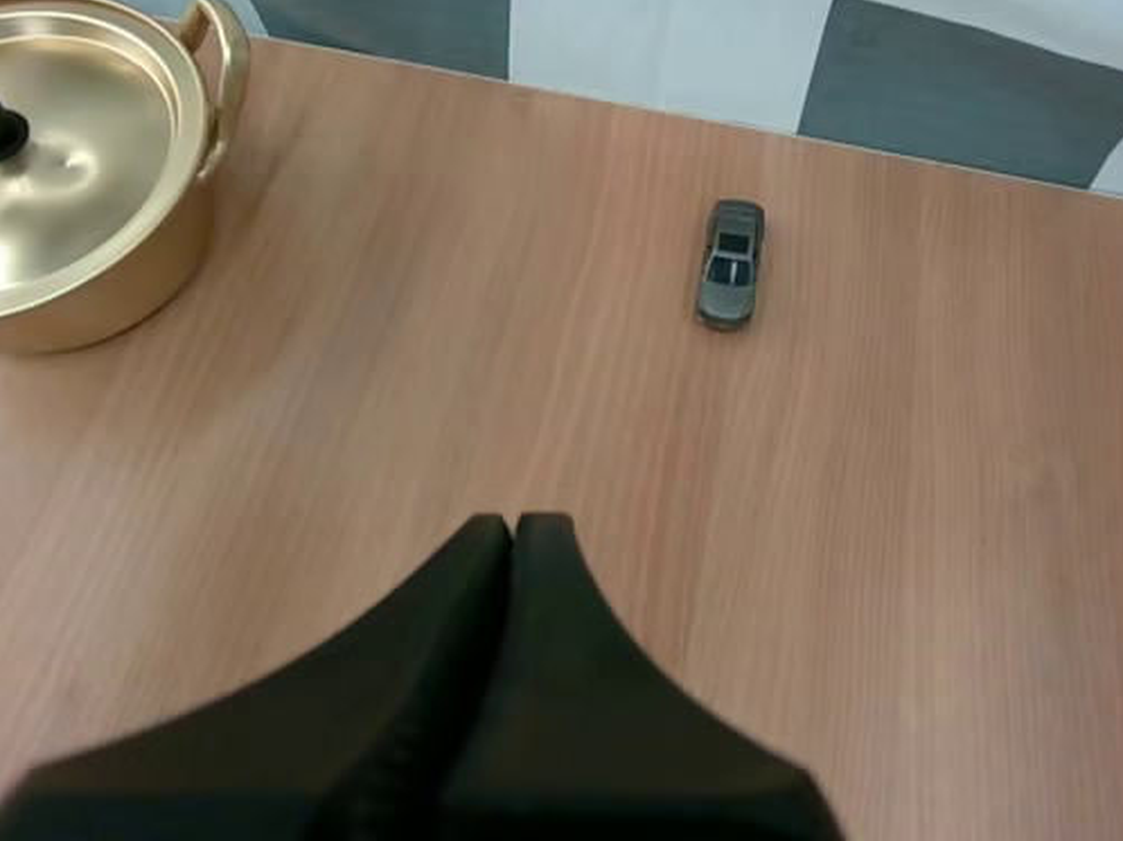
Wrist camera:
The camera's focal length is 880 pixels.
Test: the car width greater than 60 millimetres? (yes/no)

No.

